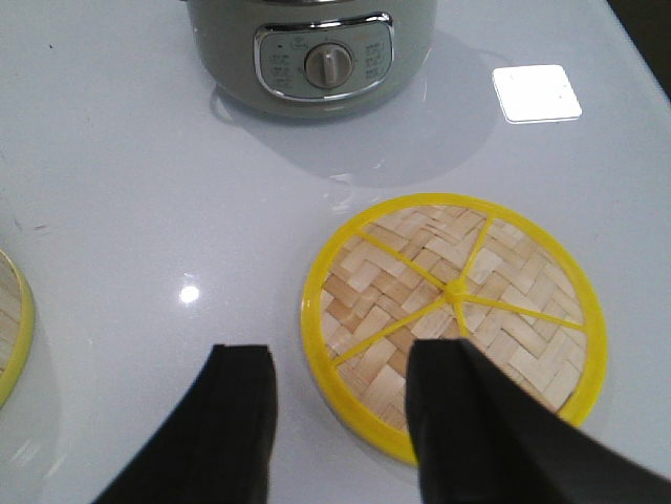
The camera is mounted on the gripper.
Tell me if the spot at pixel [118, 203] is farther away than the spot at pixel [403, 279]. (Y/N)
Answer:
Y
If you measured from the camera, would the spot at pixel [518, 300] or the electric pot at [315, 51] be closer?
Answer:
the spot at pixel [518, 300]
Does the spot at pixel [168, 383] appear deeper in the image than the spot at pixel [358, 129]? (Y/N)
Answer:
N
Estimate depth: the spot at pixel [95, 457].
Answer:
35.4 centimetres
